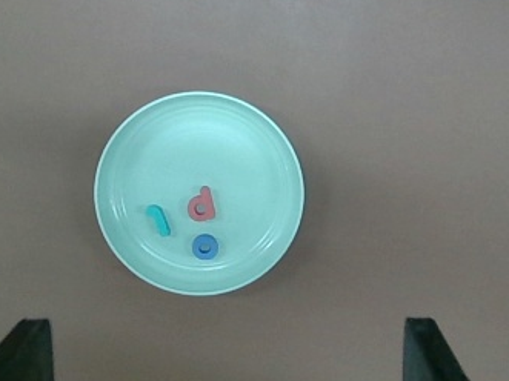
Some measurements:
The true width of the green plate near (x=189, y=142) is 19.7cm.
